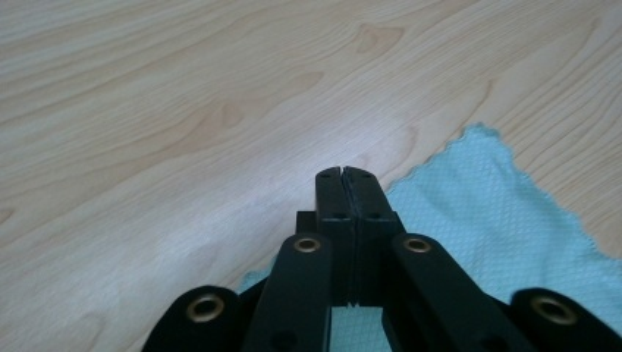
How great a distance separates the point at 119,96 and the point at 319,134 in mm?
108

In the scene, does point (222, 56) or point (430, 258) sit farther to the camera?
point (222, 56)

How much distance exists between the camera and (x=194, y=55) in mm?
183

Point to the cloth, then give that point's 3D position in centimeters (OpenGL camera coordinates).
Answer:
[476,213], at (8.1, -1.8, -15.3)

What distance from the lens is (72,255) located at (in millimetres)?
132

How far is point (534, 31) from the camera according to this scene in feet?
0.70

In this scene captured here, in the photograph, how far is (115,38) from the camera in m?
0.18

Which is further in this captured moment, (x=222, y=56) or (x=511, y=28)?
(x=511, y=28)

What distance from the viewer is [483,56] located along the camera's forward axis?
0.20 m

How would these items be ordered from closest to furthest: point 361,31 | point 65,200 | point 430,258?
point 430,258 → point 65,200 → point 361,31

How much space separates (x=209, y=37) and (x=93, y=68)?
0.215ft

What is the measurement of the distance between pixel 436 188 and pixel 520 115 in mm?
75

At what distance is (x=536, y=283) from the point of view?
0.462ft

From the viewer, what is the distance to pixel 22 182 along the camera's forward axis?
14.4cm

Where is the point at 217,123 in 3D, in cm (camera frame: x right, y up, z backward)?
(-4.7, 2.7, -16.4)

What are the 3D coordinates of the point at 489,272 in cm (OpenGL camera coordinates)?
(8.1, -4.3, -14.2)

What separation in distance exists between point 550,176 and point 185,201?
0.606 ft

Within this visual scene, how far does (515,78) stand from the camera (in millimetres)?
193
